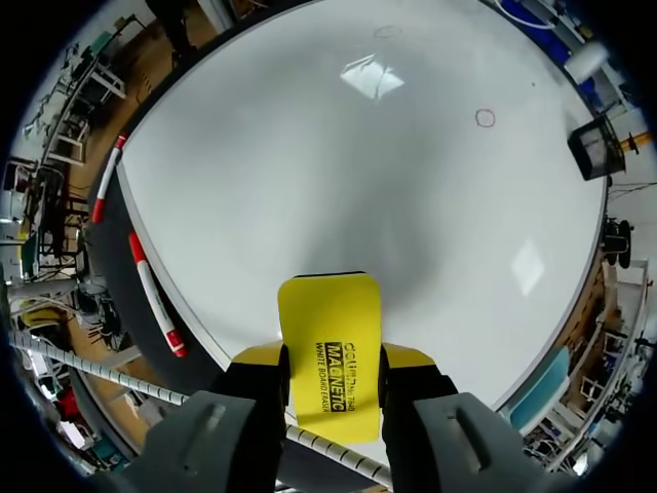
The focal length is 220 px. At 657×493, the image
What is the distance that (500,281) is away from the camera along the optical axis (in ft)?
0.498

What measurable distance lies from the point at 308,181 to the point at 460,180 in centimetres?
12.7

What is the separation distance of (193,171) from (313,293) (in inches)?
6.80

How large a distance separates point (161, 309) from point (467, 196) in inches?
12.13

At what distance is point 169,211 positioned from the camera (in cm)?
16.5

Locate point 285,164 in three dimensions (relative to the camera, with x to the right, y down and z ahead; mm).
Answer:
(-38, -69, 160)

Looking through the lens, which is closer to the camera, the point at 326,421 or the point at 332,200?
the point at 326,421

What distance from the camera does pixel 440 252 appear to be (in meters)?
0.154

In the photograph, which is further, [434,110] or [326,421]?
[434,110]

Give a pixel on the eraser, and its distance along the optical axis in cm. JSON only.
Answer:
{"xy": [331, 350], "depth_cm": 8.8}

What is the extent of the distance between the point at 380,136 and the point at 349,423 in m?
0.199

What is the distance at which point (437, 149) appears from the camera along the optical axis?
154 mm

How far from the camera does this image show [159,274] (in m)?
0.165

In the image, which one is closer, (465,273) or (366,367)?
(366,367)

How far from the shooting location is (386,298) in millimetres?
156

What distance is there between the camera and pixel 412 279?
0.155 m

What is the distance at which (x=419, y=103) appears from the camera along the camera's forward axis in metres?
0.155

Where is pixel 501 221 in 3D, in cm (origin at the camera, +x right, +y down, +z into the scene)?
(15.2, -2.7, 15.2)
